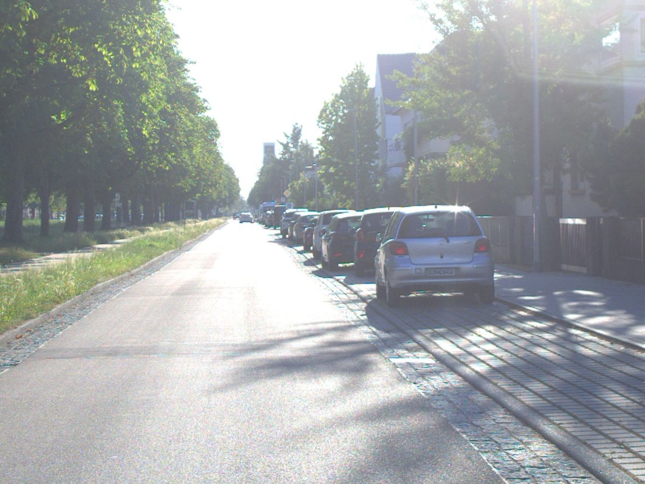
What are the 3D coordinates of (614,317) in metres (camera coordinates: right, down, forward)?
(3.76, 0.96, 21.28)

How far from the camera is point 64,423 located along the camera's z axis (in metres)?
11.6

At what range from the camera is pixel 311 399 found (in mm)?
13079

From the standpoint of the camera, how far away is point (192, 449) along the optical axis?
10193 millimetres

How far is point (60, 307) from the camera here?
81.1 feet

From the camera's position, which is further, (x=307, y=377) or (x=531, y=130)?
(x=531, y=130)

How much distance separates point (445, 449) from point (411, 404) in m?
2.51

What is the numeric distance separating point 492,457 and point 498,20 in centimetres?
3224

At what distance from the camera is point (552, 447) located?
10457 mm

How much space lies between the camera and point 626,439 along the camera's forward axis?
10.6m

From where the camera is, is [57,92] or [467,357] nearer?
[467,357]

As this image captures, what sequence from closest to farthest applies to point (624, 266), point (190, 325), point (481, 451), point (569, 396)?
1. point (481, 451)
2. point (569, 396)
3. point (190, 325)
4. point (624, 266)

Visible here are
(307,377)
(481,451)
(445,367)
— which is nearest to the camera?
(481,451)

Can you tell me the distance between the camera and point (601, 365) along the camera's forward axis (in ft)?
51.2

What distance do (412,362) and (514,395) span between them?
3.65m

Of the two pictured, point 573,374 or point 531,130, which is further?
point 531,130

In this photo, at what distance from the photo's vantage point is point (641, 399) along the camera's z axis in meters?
12.7

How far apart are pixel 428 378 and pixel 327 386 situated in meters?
1.32

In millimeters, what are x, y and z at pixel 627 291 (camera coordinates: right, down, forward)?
(4906, 797, 26562)

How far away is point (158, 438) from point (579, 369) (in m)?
5.86

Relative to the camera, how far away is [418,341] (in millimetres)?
19510

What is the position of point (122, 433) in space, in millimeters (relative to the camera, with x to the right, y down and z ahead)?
(-1340, 1272, 10957)

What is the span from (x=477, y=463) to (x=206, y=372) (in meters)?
5.97
